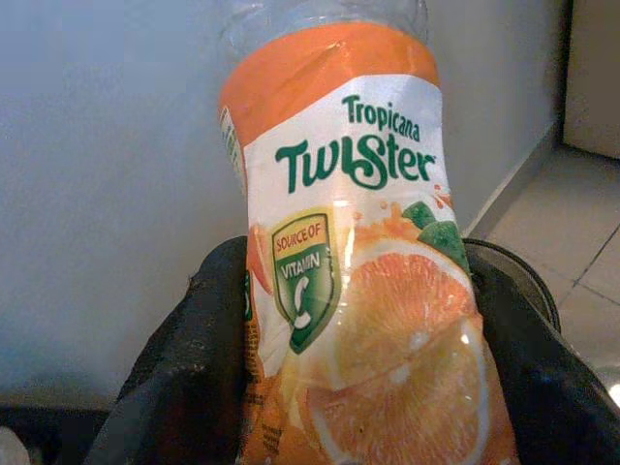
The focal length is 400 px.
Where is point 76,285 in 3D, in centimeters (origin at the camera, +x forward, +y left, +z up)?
(28.0, 16.9, -3.8)

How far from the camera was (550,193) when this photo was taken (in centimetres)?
81.8

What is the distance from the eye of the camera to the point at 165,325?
0.066 m

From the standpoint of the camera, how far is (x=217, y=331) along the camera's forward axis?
64mm

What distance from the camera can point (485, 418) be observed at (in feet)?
0.201

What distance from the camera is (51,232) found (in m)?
0.253

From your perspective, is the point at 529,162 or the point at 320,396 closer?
the point at 320,396

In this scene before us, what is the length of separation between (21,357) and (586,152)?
97.6 cm

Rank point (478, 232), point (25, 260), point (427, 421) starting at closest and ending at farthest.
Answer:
point (427, 421), point (25, 260), point (478, 232)

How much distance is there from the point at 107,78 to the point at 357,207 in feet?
0.741

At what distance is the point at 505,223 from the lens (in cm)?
80.2

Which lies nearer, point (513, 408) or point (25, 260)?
point (513, 408)

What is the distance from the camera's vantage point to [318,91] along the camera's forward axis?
73 millimetres

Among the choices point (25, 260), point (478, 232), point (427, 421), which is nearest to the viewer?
point (427, 421)

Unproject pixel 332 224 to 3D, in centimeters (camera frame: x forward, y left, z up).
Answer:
(6.7, -0.3, 0.1)

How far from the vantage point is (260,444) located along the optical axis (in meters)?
0.064

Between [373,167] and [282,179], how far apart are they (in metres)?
0.017

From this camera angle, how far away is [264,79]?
0.257 feet

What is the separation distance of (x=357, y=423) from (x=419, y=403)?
0.40 inches

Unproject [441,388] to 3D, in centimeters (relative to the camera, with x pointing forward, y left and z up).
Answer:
(6.1, -2.0, -2.4)

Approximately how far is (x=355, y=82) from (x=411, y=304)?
0.135 ft

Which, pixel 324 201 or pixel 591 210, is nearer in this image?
pixel 324 201
